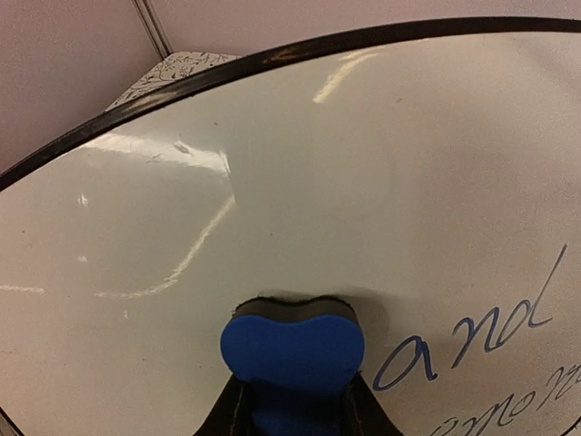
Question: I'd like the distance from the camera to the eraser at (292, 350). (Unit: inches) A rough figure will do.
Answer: ~3 in

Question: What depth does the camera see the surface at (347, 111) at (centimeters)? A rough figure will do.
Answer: ~8 cm

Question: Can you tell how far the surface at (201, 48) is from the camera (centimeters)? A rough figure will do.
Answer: ~62 cm

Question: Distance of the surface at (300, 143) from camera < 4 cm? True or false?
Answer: False

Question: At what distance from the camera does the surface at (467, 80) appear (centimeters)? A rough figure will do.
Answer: ~8 cm

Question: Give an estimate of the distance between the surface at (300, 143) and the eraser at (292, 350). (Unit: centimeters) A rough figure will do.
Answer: ~6 cm

